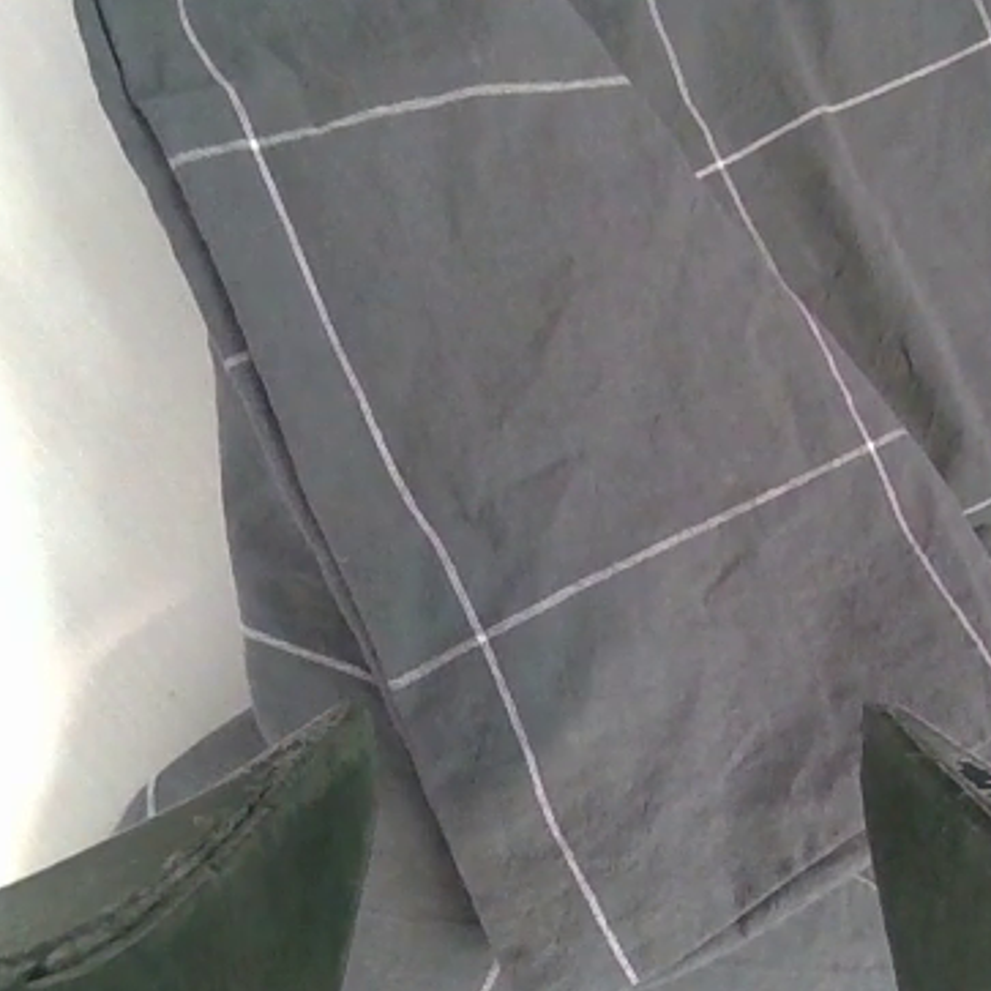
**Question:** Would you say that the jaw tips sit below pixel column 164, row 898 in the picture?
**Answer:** no

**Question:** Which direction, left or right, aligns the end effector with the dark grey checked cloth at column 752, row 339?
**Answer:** right

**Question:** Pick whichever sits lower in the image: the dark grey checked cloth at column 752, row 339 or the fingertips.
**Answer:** the fingertips

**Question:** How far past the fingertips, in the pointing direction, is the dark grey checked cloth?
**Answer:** 92 millimetres

